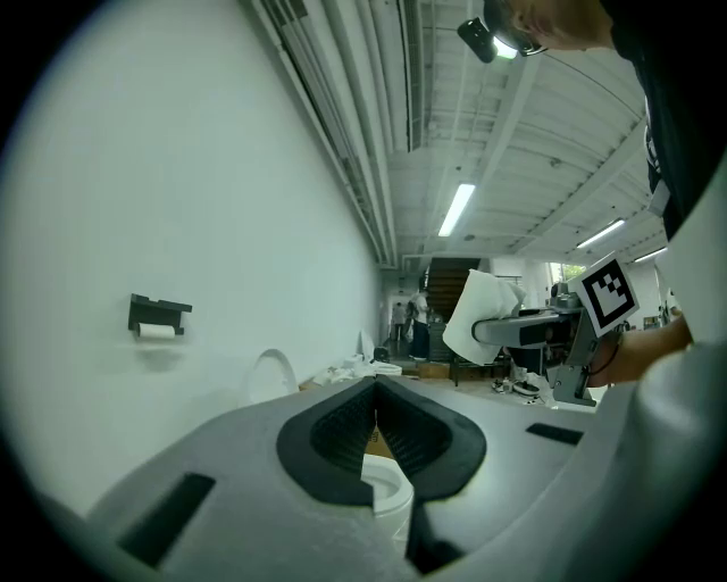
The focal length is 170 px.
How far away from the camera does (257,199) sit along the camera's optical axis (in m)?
0.72

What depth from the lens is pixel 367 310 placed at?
11.105 feet

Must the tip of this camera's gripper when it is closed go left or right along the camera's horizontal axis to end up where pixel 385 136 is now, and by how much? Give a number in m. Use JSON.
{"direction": "right", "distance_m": 0.148}

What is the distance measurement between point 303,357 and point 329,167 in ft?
5.80

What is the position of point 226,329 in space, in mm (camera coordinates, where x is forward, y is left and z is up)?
(582, 583, -158)

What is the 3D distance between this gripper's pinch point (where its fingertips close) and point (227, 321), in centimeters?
76.4

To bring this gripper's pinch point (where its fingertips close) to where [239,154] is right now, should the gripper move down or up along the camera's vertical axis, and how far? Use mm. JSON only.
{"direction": "up", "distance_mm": 683}

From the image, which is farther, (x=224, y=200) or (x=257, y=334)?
(x=257, y=334)

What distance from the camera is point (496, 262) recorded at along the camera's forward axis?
12.051ft

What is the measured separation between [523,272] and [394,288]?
362.2 cm

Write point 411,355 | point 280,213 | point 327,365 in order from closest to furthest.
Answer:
1. point 280,213
2. point 327,365
3. point 411,355

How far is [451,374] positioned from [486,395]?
3.003 feet

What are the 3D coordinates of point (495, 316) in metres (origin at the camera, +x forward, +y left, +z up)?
(0.173, -0.151, -0.030)

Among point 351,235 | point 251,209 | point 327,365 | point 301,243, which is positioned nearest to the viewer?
point 251,209

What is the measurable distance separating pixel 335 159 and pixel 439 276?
4.09 meters

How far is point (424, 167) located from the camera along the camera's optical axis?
180.6cm

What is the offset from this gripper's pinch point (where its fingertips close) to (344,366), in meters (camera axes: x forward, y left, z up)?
(1.582, 0.248, -0.739)

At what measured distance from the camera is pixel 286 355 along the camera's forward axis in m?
0.97

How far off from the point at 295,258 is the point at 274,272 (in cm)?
23.3

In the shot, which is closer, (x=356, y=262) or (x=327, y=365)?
(x=327, y=365)

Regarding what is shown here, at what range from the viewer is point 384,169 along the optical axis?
4.972ft

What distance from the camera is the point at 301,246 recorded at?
1.15 metres

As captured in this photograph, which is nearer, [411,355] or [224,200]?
[224,200]

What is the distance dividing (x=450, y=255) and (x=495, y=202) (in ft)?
5.97

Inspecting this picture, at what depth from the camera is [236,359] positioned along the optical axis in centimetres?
61.5

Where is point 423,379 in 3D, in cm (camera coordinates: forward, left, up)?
(328.6, -116.5, -186.3)

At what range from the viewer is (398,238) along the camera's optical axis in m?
3.75
